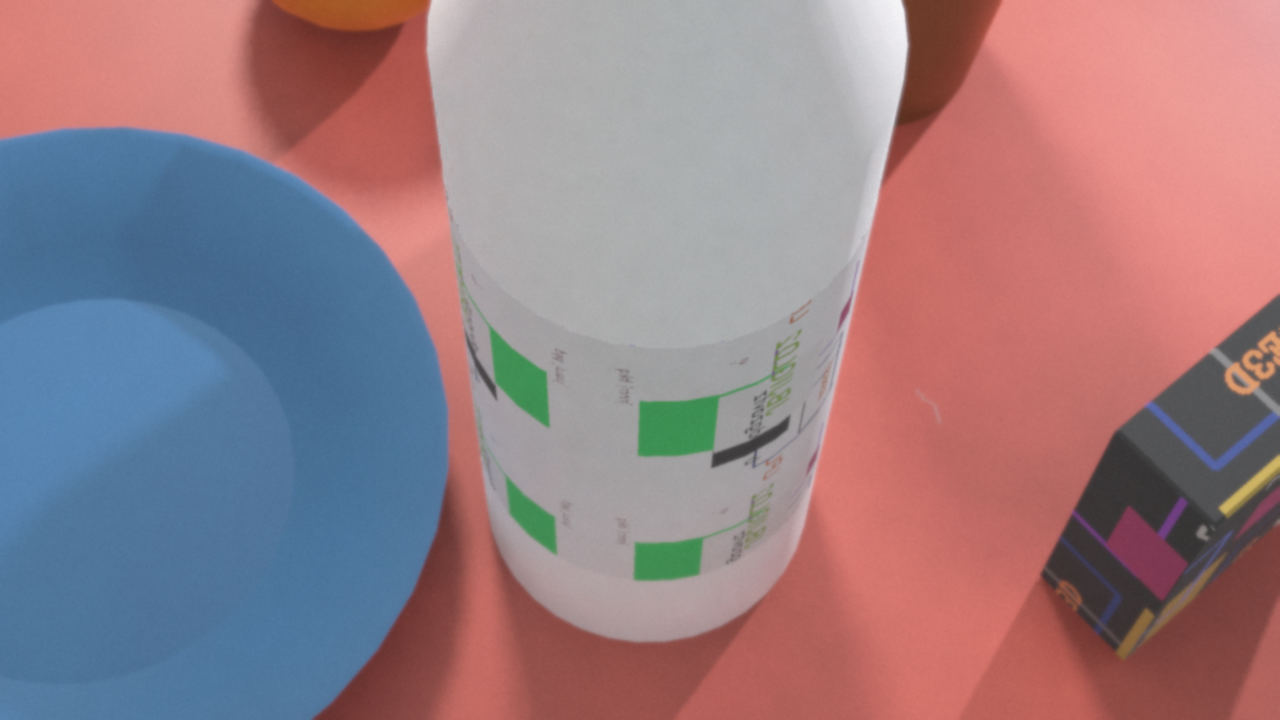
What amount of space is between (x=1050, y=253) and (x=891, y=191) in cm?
4.3

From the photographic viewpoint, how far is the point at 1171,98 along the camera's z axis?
21.70 inches

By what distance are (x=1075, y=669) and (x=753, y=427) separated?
13.6 cm

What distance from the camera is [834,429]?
50.7cm

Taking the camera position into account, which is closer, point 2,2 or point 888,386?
point 888,386

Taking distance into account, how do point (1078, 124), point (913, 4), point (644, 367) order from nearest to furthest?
point (644, 367)
point (913, 4)
point (1078, 124)

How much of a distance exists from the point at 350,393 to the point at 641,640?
0.295ft

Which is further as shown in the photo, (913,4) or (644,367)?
(913,4)

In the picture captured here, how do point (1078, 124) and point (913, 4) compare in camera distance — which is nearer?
point (913, 4)

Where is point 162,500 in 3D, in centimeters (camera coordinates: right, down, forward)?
(-11.2, 3.3, 49.2)

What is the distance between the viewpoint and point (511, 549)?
0.474 m

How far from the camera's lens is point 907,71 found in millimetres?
518

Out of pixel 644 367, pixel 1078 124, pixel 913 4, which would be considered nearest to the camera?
pixel 644 367

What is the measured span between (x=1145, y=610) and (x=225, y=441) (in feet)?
0.706

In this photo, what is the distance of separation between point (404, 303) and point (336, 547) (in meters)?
0.060

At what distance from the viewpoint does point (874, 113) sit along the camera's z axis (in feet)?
1.056

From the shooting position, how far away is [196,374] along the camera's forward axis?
507 mm

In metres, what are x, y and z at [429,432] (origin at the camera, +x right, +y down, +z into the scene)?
(-0.048, 0.017, 0.481)

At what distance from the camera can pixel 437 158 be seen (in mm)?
540

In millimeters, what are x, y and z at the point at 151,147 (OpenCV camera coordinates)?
(-119, -52, 514)

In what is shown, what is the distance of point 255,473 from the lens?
0.496m

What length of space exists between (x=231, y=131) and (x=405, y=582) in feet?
0.472

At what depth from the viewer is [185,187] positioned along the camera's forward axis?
0.514 m
